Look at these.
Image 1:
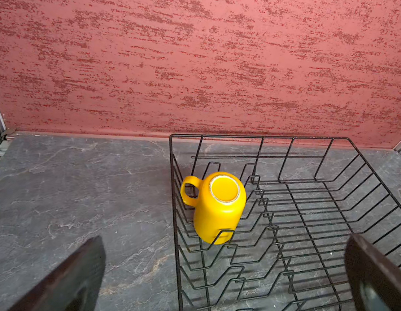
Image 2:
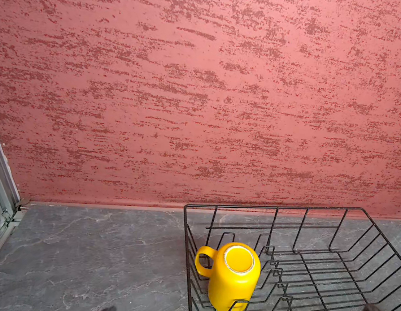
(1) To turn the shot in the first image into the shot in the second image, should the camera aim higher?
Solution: yes
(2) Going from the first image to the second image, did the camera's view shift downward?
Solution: no
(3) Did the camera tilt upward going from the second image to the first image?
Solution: no
